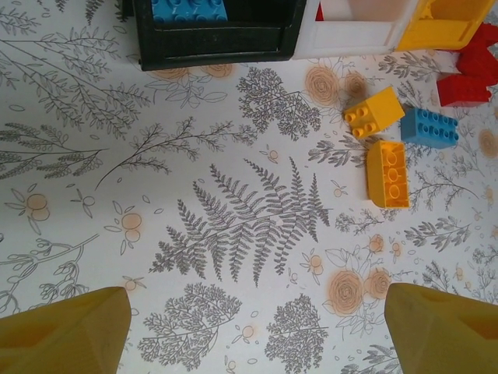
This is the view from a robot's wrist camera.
Query: Under 100 millimeters from my fingertips to the orange lego near (386, 163)?
Result: No.
